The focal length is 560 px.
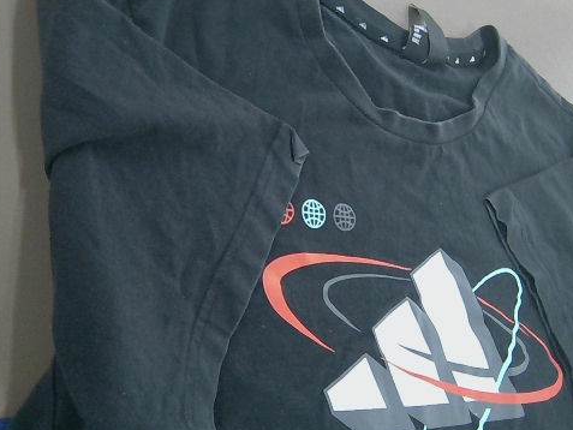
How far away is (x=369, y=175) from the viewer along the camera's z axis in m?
0.368

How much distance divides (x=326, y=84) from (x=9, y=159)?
0.197 meters

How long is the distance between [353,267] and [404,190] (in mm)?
73

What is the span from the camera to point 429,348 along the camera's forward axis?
0.360 meters

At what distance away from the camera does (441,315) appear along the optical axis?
37.3 centimetres

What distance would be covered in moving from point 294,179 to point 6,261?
16.2cm

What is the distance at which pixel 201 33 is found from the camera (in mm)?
319

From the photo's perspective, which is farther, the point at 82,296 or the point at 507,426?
the point at 507,426

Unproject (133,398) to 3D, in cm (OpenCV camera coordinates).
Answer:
(-6.6, 7.9, 23.7)

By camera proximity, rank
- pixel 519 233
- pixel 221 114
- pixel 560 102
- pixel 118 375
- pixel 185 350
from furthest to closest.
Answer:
1. pixel 560 102
2. pixel 519 233
3. pixel 221 114
4. pixel 185 350
5. pixel 118 375

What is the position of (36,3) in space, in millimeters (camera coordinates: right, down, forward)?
(-122, -104, 274)

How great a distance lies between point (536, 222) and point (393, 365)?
191 mm

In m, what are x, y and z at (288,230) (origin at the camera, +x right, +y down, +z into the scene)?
(0.001, 0.009, 0.323)

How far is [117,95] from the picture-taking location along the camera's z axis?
0.898ft

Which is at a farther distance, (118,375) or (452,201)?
(452,201)

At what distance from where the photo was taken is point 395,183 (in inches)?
14.94

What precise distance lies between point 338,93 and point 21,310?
9.06 inches

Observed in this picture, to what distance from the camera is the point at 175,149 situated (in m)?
0.289

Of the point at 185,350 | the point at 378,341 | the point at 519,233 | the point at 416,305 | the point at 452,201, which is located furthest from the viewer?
the point at 519,233

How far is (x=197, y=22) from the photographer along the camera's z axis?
318mm

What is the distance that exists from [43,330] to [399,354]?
20.8cm

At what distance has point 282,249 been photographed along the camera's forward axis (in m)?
0.317
